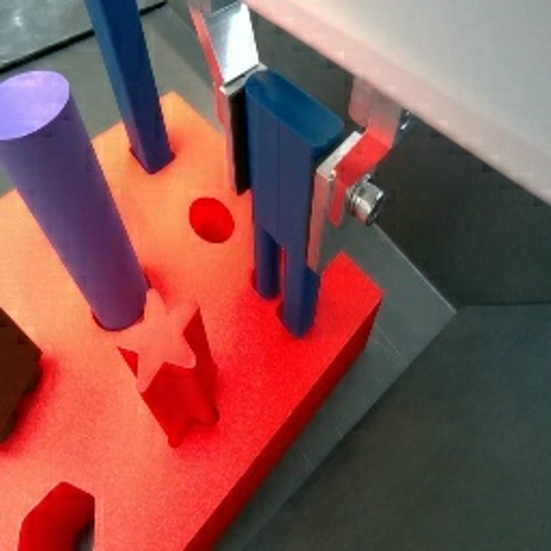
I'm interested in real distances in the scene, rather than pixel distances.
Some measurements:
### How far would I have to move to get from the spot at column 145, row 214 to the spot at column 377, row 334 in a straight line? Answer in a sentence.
That's roughly 7.0in.

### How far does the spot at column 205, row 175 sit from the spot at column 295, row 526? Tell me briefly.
Around 7.2in, point to point.

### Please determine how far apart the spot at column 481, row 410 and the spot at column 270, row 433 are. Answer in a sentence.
I get 4.2in.

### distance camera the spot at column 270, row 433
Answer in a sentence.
Its depth is about 6.6in.

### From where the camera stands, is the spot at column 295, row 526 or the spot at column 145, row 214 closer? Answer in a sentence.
That would be the spot at column 295, row 526.

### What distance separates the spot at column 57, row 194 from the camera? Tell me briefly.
5.1in from the camera.

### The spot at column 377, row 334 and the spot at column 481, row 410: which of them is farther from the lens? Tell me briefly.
Probably the spot at column 377, row 334.

